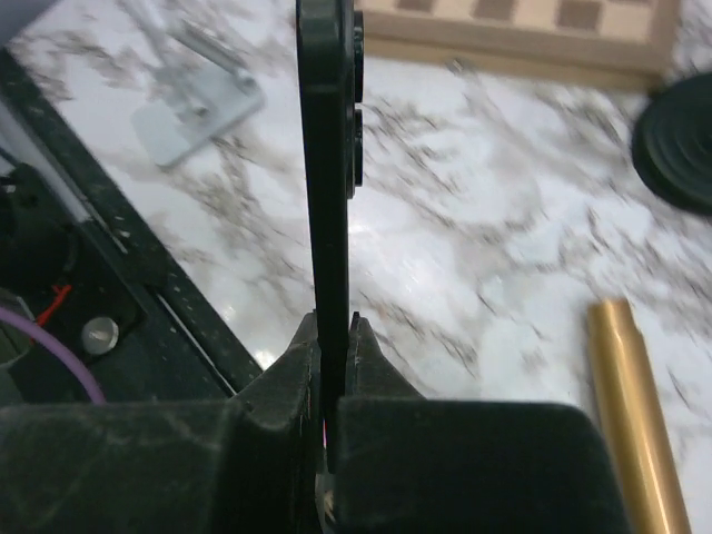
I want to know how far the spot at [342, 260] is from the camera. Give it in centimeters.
Roughly 9 centimeters
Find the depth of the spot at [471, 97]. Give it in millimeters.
Roughly 344 millimeters
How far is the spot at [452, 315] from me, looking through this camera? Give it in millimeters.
Roughly 303 millimeters
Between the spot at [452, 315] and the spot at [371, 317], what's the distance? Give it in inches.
Roughly 2 inches
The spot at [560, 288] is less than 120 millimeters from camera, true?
No
